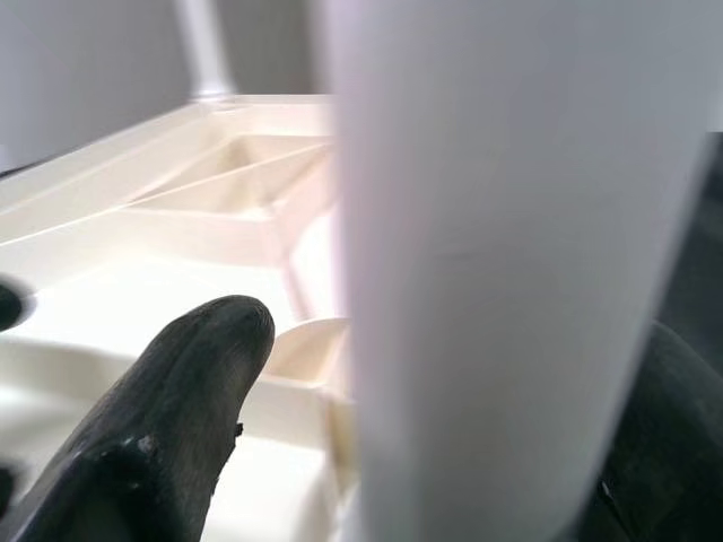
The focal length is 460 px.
The point at (603, 73) lies at roughly 5.2 centimeters from the camera.
Of the point at (214, 324) and the point at (426, 25), nearest the camera position is the point at (426, 25).
As for the point at (645, 60) and the point at (262, 361), the farther away is the point at (262, 361).
From the point at (262, 361) to the point at (214, 324) it is 2.0 centimeters.
The point at (592, 453) has a depth from the camera of 6.6 centimeters.
The distance from the camera to the point at (202, 317) is 7.9 centimeters.
